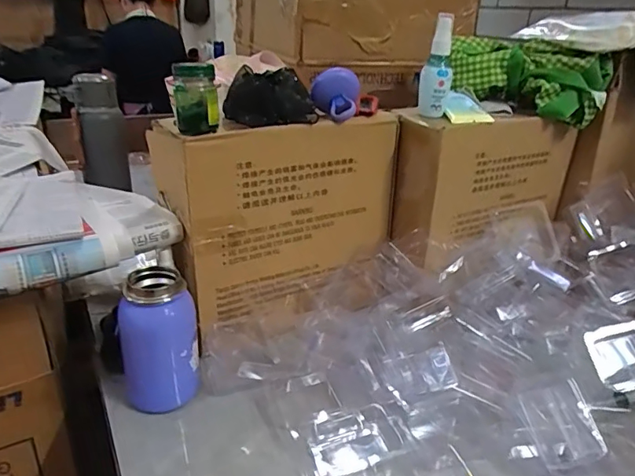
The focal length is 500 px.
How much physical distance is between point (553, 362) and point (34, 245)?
570 mm

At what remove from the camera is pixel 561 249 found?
66.0cm

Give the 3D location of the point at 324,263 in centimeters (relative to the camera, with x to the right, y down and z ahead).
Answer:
(0.9, 3.4, 66.2)

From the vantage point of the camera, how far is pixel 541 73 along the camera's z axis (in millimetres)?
669

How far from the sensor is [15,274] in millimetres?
461

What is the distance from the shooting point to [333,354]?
0.59 m

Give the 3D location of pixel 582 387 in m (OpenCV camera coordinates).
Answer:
(0.295, 0.166, 0.548)

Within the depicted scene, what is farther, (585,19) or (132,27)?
(132,27)

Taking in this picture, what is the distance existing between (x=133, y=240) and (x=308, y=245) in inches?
8.42

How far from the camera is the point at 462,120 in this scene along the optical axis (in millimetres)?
634

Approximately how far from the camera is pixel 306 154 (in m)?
0.58

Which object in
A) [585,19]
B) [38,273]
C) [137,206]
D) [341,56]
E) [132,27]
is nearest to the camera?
[38,273]

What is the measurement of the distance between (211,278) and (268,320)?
10.6 cm

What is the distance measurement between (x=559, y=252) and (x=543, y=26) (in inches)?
12.43

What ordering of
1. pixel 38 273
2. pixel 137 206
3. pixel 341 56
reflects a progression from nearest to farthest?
pixel 38 273, pixel 137 206, pixel 341 56

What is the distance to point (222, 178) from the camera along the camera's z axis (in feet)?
1.76

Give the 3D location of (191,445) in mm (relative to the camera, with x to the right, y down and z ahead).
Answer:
(-124, 204, 489)

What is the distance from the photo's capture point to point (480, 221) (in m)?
0.69

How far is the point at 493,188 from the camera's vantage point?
0.69 metres

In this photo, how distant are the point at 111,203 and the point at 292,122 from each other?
0.25 m

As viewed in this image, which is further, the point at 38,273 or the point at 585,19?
the point at 585,19

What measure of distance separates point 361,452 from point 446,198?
1.083 feet

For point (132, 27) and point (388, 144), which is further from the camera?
point (132, 27)
